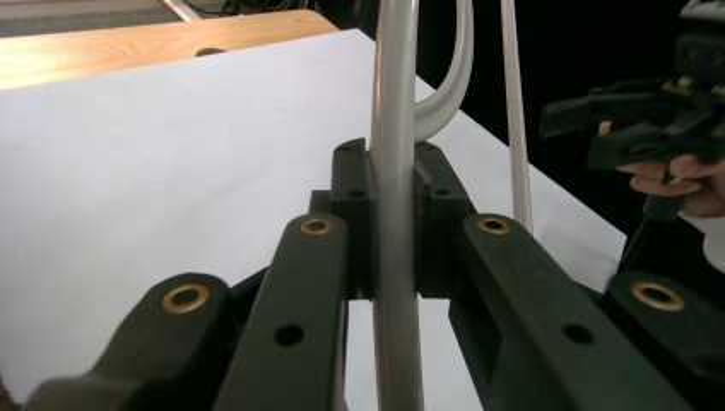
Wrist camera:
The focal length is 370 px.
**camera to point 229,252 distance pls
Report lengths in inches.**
approx. 10.9 inches

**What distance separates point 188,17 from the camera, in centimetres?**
approx. 165.0 centimetres

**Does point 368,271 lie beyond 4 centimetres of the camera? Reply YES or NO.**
YES

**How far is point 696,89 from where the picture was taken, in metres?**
approx. 0.262 metres

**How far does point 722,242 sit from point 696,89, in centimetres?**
approx. 13.8 centimetres

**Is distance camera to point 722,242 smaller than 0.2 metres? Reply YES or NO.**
NO

